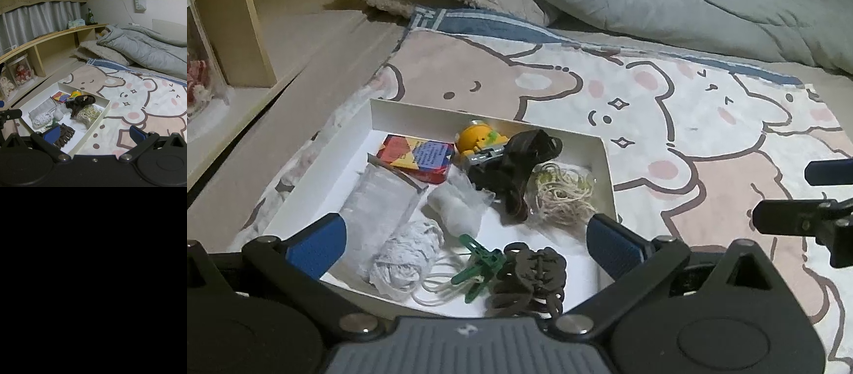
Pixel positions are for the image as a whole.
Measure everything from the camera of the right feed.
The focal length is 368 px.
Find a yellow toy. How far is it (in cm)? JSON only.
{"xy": [480, 138], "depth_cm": 42.4}
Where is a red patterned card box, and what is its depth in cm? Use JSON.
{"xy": [419, 158], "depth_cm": 43.7}
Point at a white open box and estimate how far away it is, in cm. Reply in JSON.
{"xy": [602, 167], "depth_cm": 42.5}
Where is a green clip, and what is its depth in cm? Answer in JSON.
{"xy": [480, 268], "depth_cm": 30.6}
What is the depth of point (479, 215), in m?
0.368
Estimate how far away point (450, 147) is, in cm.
45.8
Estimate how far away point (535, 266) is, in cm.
29.3
